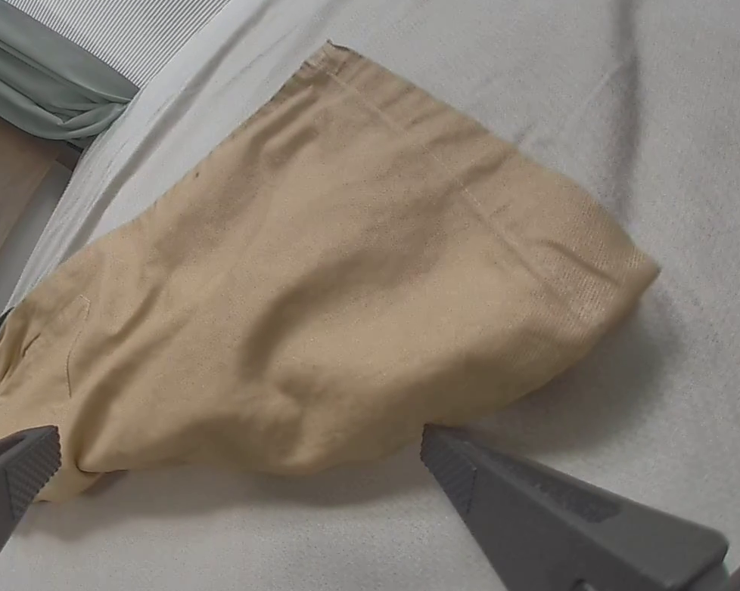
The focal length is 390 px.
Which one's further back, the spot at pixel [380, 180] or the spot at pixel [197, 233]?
I think the spot at pixel [197, 233].
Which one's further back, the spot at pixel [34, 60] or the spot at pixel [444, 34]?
I think the spot at pixel [34, 60].
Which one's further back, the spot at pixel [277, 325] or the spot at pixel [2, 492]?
I think the spot at pixel [277, 325].
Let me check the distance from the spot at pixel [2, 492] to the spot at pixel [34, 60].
Straight line: 132.2 cm.
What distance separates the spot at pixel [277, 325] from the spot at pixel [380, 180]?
Approximately 6.7 cm.
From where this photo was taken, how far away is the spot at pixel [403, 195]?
Roughly 13.6 cm from the viewpoint.
